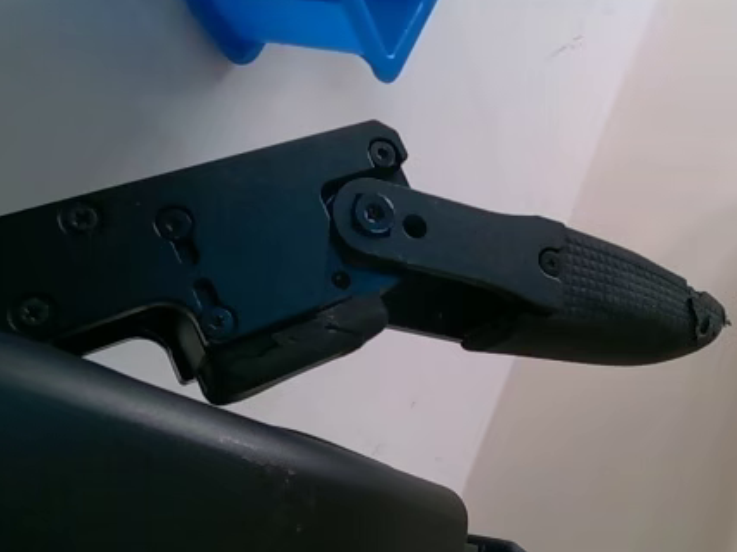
Input: Is it more than 1 inch from the camera to the point at (78, 547)?
Output: yes
Input: How far is the point at (78, 547) from the point at (297, 114)?
Output: Estimated: 10.3 inches.
Input: Compute the norm of the vector from the point at (428, 171) to the point at (209, 294).
Output: About 13.3 inches.
Input: Could you check which is nearer to the camera, the point at (151, 12) or the point at (428, 171)?
Output: The point at (151, 12) is closer.
Input: how far apart the point at (59, 100) and the point at (151, 12)
Output: They're about 1.8 inches apart.
Input: Looking at this photo, what's the depth of the point at (59, 100)?
Output: Its depth is about 8.4 inches.
Input: Which is closer to where the photo was taken from, the point at (297, 114) or the point at (209, 294)?
Output: The point at (209, 294) is closer.
Input: What's the depth to the point at (266, 250)?
Output: It's roughly 3.3 inches from the lens.
